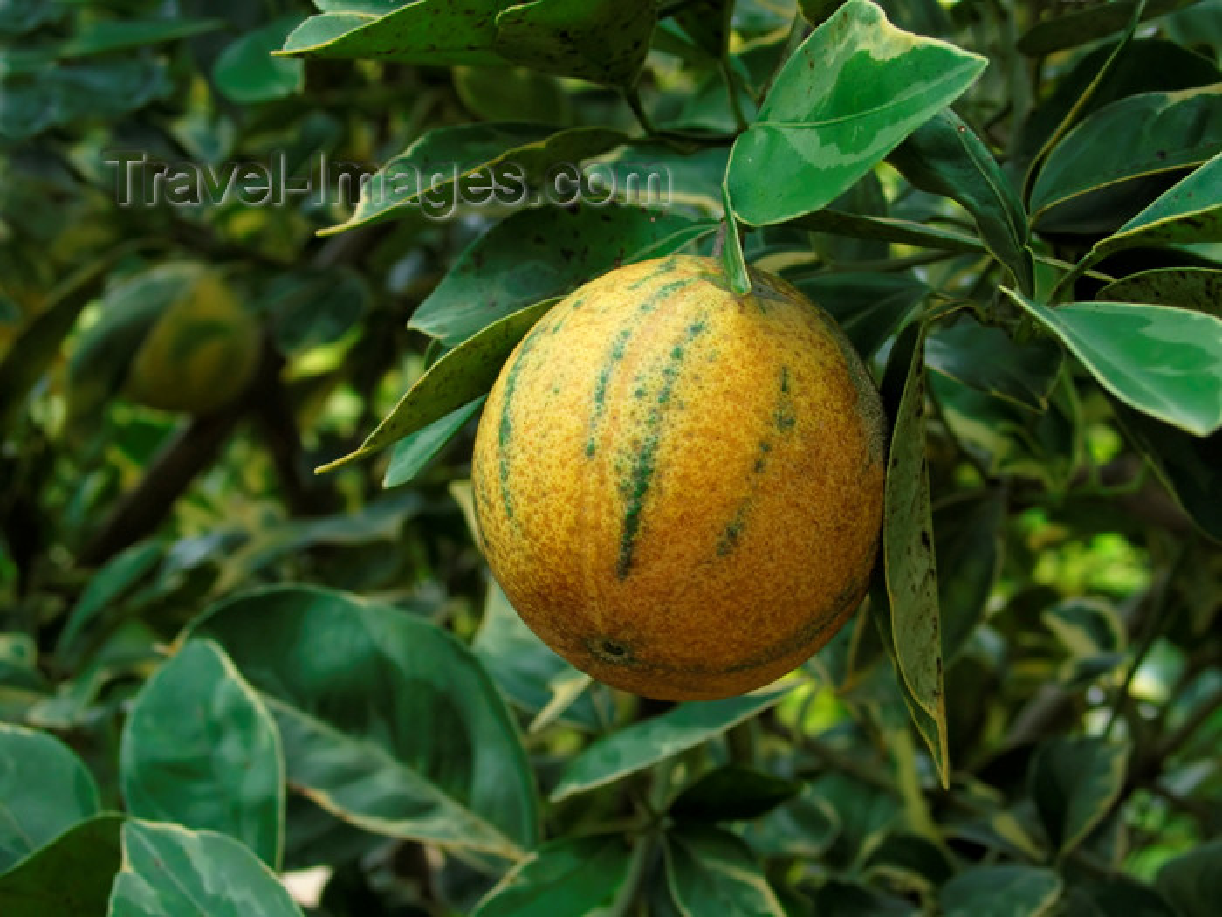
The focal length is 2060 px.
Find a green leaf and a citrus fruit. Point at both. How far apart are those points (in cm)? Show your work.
Green leaf: pixel (912, 545), depth ≈ 34.8 cm
Citrus fruit: pixel (681, 479), depth ≈ 33.5 cm
Difference in the image plane ≈ 4.1 cm
Depth difference = 34.8 - 33.5 = 1.3 cm
Straight-line distance = √(difference in the image plane² + depth difference²) = √(4.1² + 1.3²) = 4.3 cm
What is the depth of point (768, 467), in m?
0.338
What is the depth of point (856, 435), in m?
0.350
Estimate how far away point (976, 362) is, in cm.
44.0
